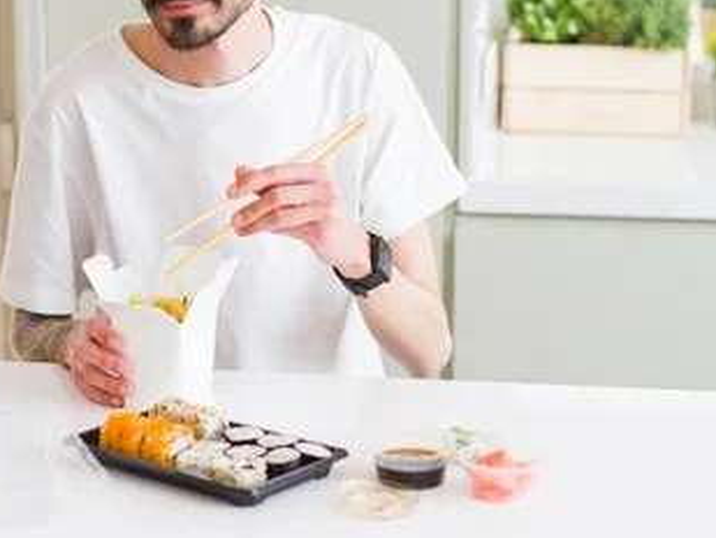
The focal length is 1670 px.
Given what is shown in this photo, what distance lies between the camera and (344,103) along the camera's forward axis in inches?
83.8

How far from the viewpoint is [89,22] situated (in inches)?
113

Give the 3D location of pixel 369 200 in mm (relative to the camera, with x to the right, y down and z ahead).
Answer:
(15, -87, 2118)

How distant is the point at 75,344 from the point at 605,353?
131cm

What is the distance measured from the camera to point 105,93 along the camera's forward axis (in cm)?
209

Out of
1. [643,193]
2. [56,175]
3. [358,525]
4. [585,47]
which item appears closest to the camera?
[358,525]

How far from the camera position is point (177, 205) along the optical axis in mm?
2092

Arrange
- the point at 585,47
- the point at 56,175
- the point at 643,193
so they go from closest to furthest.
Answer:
the point at 56,175
the point at 643,193
the point at 585,47

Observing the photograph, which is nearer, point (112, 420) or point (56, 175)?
point (112, 420)

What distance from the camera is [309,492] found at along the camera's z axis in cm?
148

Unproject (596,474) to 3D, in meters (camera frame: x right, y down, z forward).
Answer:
(0.22, 0.19, 1.54)

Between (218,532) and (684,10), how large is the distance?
216cm

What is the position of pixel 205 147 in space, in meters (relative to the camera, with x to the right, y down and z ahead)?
(-0.19, -0.15, 2.08)

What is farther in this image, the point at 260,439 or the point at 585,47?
the point at 585,47

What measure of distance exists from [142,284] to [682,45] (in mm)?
1551

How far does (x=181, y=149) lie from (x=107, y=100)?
0.11 meters

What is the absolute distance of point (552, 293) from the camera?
283cm

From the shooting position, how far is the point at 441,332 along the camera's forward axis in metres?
2.09

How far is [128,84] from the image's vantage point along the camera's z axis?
6.85 feet

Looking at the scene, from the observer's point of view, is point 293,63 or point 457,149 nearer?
point 293,63

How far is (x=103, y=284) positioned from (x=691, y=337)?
1.38 meters

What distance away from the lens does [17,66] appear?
113 inches

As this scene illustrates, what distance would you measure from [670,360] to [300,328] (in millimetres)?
959
